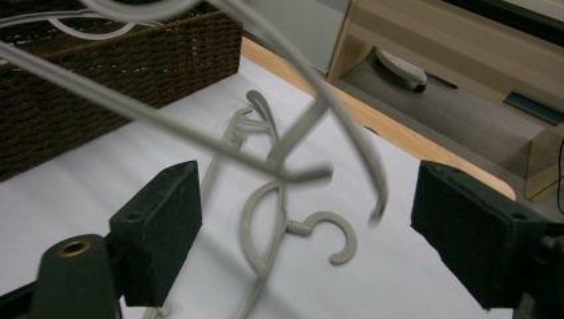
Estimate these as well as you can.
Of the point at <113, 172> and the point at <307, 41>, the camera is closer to the point at <113, 172>.
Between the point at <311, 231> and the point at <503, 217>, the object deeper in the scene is the point at <311, 231>.
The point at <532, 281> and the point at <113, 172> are 37 centimetres apart.
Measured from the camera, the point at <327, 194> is 37 centimetres away.
